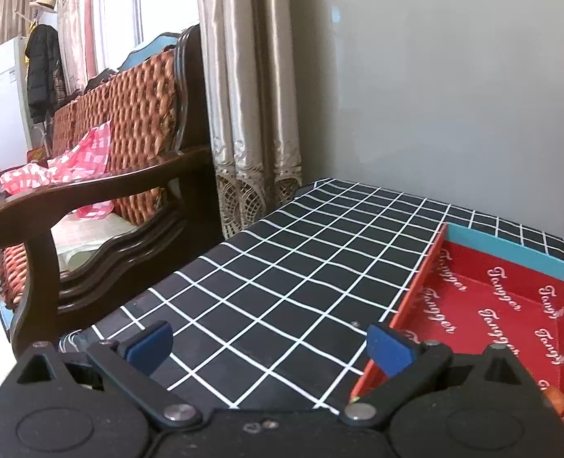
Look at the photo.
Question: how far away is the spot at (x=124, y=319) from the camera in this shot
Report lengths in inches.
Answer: Approx. 10.4 inches.

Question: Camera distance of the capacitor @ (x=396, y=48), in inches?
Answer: Not found.

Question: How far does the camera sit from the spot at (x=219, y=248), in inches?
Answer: Approx. 15.2 inches.

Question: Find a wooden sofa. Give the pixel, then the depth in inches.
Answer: (x=94, y=187), 18.7 inches

